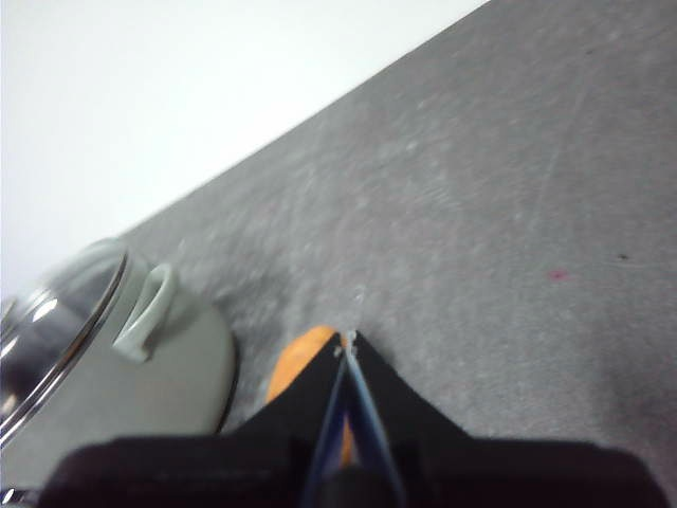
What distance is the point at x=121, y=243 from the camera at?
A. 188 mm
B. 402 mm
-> B
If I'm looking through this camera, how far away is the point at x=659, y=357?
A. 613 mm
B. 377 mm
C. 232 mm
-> C
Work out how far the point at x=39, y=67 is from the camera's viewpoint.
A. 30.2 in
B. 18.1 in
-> A
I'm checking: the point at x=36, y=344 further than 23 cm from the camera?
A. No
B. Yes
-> B
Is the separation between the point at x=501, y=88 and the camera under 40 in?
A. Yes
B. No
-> A
